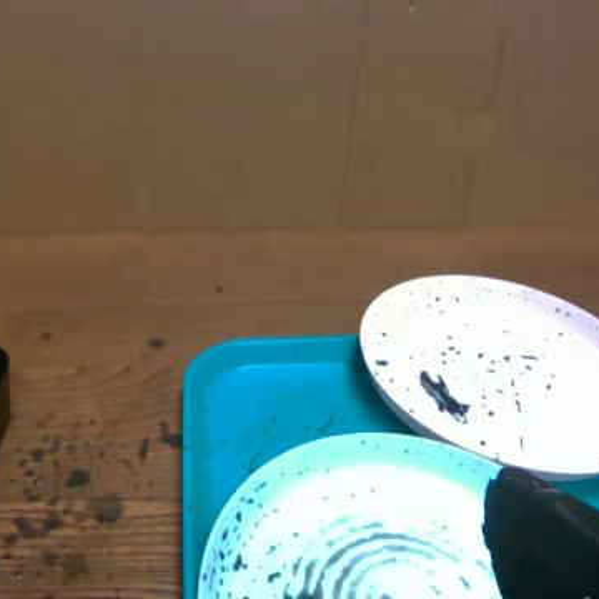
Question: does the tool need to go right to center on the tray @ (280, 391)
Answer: Yes

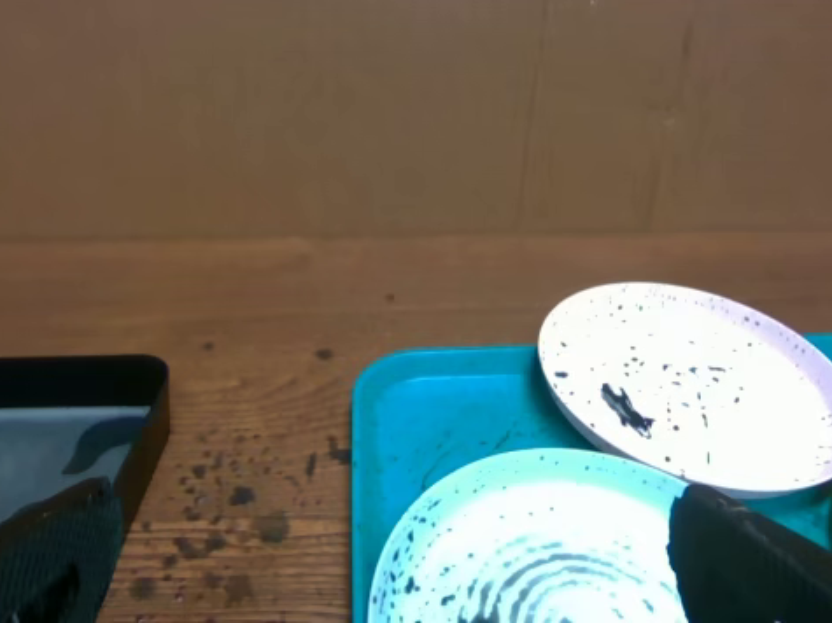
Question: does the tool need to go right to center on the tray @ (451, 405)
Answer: Yes

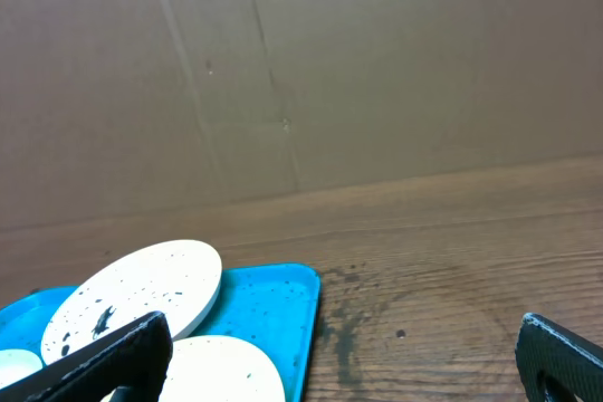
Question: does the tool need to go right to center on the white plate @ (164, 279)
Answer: No

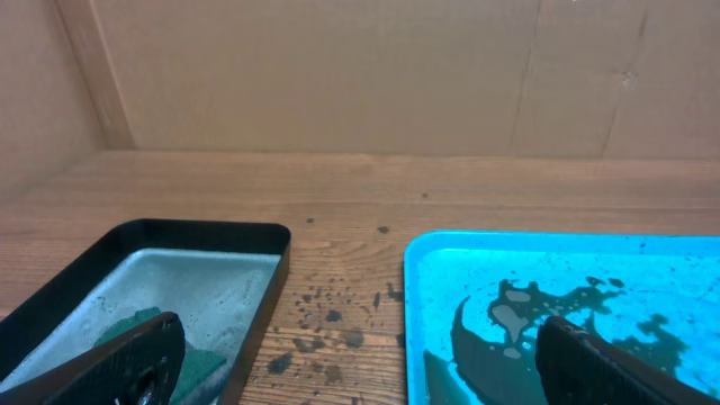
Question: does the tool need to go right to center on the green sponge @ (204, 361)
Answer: No

